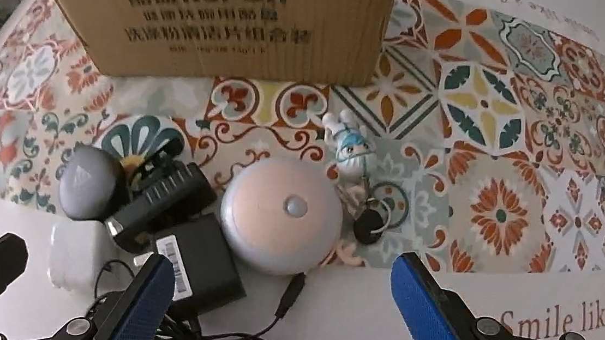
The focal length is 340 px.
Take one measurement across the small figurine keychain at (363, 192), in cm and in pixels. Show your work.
True size ~ 8.8 cm
Opposite edges: (339, 113), (378, 238)
Apparent size = sqrt((378 - 339)**2 + (238 - 113)**2) = 131 px
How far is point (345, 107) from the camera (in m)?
0.246
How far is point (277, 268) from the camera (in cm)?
17.9
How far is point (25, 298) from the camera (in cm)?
18.9
